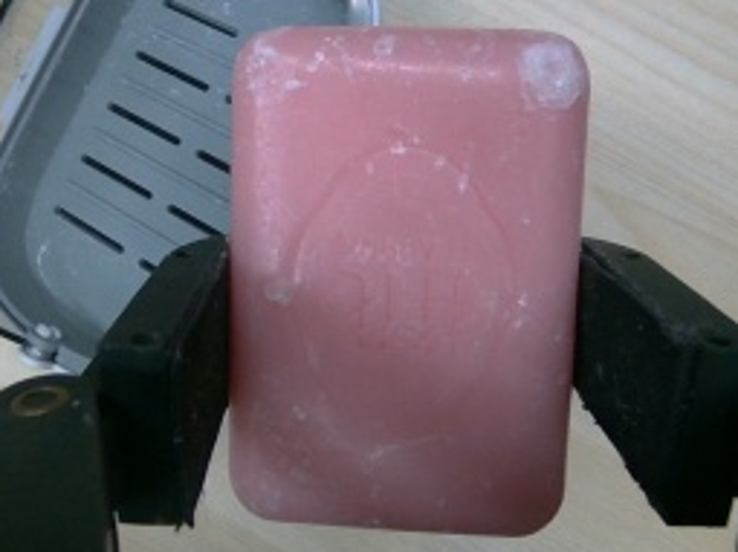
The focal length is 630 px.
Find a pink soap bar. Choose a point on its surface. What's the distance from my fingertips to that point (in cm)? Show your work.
Where the fingertips would meet: pixel (396, 279), depth ≈ 11.2 cm
Pink soap bar: pixel (409, 131), depth ≈ 8.5 cm
Ahead = object depth - fingertip depth = 8.5 - 11.2 = -2.7 cm
Right of the fingertips ≈ 0.0 cm
Down from the fingertips ≈ -2.1 cm
Total distance = sqrt(ahead^2 + right^2 + down^2) = sqrt((-2.7)^2 + 0.0^2 + (-2.1)^2) = 3.4 cm
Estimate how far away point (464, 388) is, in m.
0.087
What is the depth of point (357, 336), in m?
0.087
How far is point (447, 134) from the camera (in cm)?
8.5
